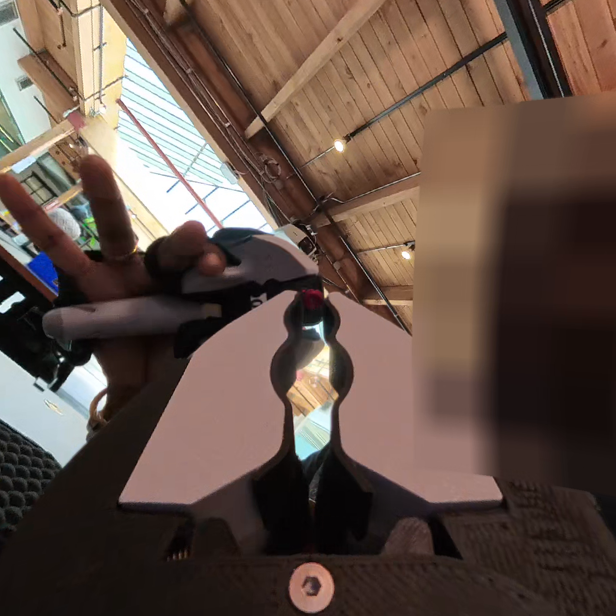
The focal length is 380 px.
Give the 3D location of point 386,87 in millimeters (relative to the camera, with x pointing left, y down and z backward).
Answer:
(-613, -1692, -3014)

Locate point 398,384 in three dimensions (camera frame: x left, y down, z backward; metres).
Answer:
(-0.021, 0.017, -0.086)

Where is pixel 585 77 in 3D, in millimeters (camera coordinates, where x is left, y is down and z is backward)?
(-1500, -1237, -2086)

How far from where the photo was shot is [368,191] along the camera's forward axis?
12.954 feet

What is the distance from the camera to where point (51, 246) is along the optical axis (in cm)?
20.3

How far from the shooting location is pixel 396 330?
0.342 feet

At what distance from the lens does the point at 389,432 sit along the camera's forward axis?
7.4 cm

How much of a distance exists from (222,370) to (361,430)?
0.036 metres

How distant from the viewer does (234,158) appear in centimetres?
441.0

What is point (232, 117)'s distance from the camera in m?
4.381

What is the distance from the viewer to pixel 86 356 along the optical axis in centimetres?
21.9

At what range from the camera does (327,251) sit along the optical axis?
181.97 inches

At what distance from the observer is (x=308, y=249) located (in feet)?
13.834

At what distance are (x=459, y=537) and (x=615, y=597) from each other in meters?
0.020
